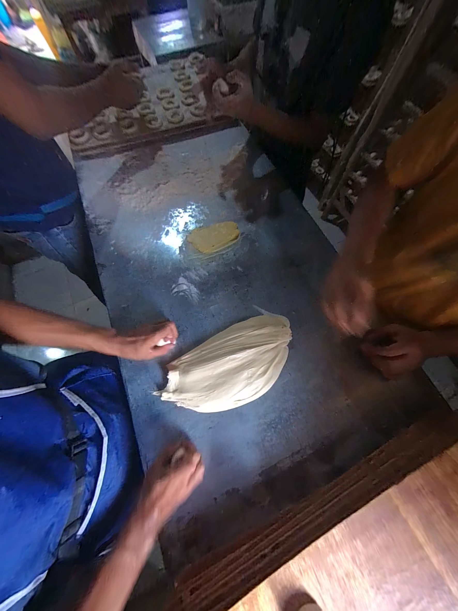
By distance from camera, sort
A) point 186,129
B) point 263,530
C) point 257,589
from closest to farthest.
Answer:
point 257,589 < point 263,530 < point 186,129

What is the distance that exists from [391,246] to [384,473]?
18.03 inches

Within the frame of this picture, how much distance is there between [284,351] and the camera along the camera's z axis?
47.5cm

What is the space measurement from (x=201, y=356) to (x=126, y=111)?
3.403 feet

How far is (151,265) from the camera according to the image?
559 millimetres

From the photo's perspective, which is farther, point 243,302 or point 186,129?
point 186,129

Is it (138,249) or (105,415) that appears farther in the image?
(138,249)

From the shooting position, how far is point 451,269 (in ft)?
1.270

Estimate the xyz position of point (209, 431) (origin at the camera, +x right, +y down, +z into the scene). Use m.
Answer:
(-0.041, 0.260, 0.423)

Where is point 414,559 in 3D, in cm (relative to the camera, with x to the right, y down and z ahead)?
(26.6, 36.4, 29.3)

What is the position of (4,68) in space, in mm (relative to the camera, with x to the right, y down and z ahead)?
(-581, -612, 529)

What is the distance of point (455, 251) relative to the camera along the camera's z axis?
370mm

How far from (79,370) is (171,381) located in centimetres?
19.3

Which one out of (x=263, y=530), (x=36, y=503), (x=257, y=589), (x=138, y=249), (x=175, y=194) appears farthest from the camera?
(x=175, y=194)

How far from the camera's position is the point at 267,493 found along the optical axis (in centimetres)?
38.5

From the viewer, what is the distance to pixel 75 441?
1.070 feet

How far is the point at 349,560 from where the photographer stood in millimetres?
292

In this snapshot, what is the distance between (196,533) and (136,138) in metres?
1.174

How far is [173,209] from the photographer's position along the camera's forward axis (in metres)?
0.653

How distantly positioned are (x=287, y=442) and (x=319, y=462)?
0.222ft

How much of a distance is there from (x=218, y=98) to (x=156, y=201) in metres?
0.368

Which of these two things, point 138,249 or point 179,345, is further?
point 138,249

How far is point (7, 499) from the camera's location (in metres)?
0.180
